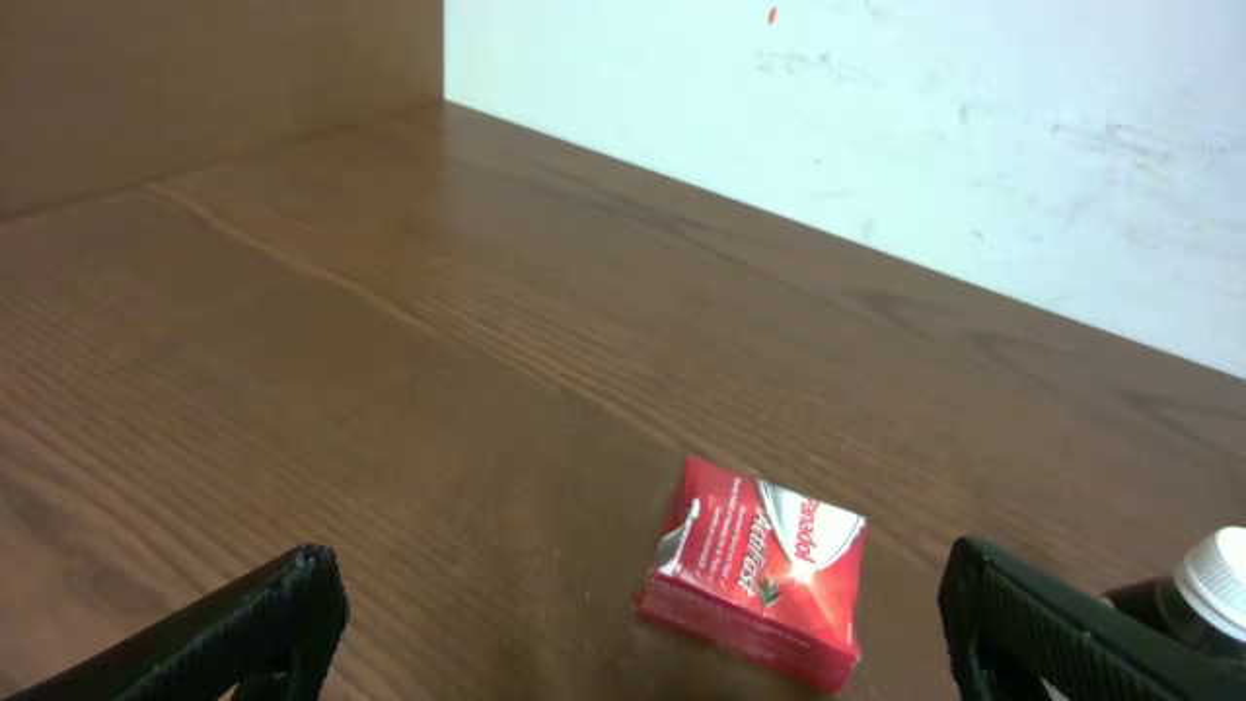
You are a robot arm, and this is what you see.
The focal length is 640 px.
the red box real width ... 78 millimeters
